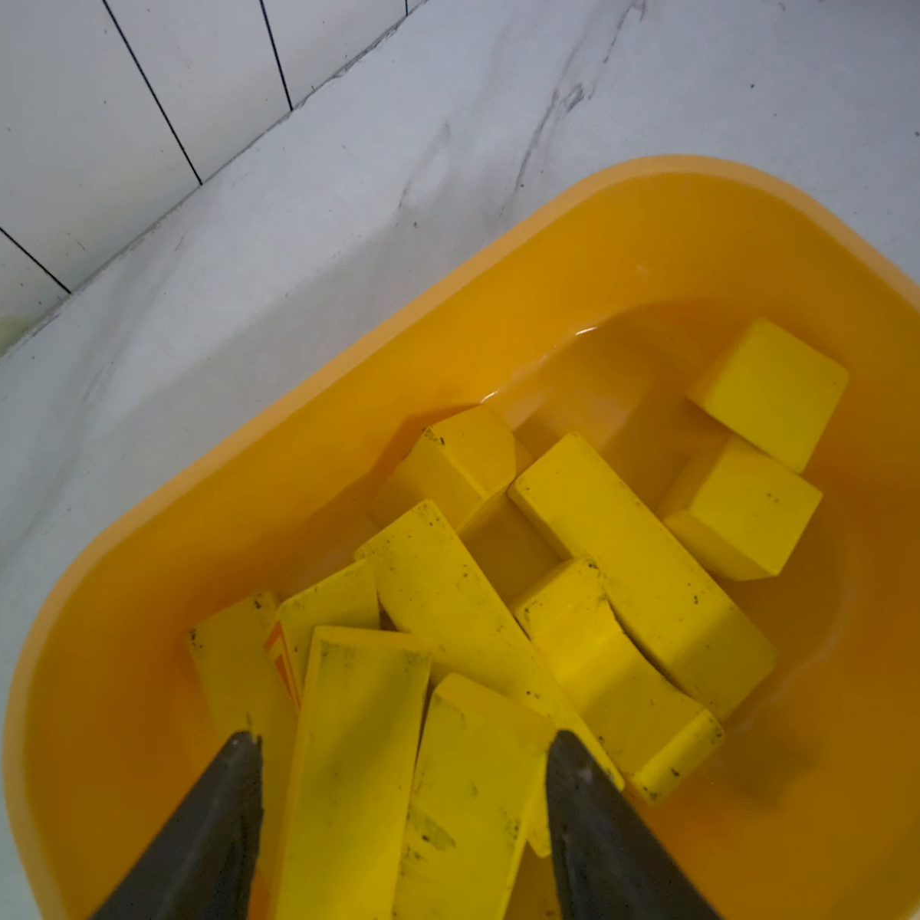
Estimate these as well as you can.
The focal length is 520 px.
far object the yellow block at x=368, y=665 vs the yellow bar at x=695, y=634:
The yellow bar
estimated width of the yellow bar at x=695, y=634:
3 cm
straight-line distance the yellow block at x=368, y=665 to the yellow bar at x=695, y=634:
10 cm
